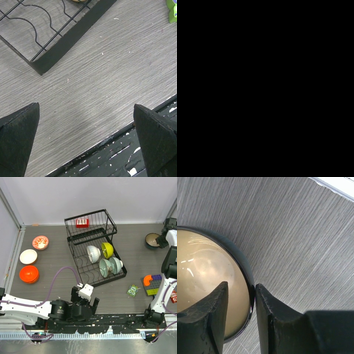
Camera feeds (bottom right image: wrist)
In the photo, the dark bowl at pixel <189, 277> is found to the left of the gripper.
